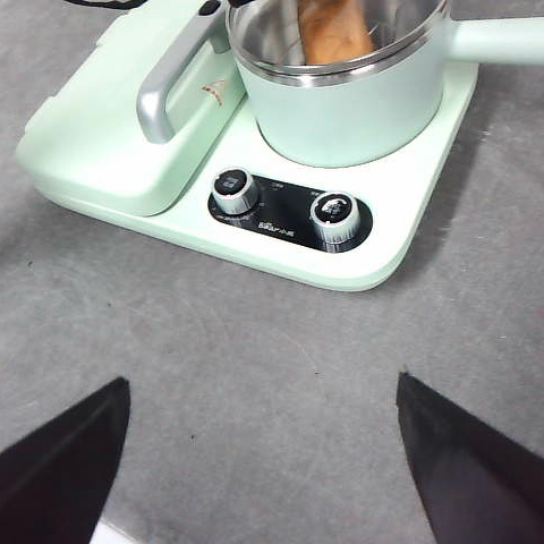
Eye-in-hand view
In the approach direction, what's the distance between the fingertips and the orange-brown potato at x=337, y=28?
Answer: Roughly 29.2 cm.
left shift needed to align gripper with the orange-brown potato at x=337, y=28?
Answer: No.
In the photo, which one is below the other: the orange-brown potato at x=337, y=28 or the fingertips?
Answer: The fingertips.
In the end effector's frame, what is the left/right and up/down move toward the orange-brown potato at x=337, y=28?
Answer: 5.3 cm right and 10.0 cm up.
